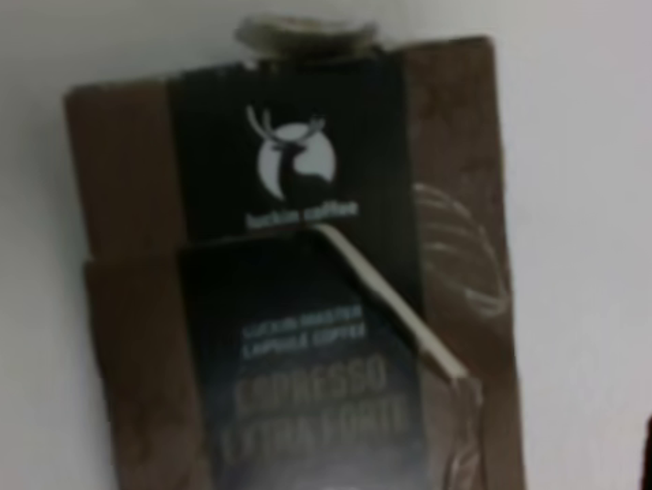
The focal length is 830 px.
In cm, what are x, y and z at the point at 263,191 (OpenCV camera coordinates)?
(-1.0, -0.8, 12.9)

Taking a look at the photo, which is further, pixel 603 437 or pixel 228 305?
pixel 603 437

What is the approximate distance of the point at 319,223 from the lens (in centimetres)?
13.2

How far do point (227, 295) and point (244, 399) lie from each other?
18 millimetres

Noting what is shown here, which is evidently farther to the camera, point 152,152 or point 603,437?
point 603,437

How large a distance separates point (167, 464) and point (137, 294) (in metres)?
0.029

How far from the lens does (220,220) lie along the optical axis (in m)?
0.128

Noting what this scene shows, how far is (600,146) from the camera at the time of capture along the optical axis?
0.157 m

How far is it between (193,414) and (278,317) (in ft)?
0.068

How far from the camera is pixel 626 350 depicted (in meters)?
0.165

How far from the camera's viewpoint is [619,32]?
155mm

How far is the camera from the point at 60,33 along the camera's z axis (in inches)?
5.12

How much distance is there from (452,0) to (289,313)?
0.062 meters

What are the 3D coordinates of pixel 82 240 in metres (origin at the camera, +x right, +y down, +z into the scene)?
(-0.041, -0.001, 0.137)

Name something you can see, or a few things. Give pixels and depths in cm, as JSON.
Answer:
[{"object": "carton", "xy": [299, 352], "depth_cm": 13.4}]

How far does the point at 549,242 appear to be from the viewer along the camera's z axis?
158 millimetres

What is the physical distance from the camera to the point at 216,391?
0.434 feet
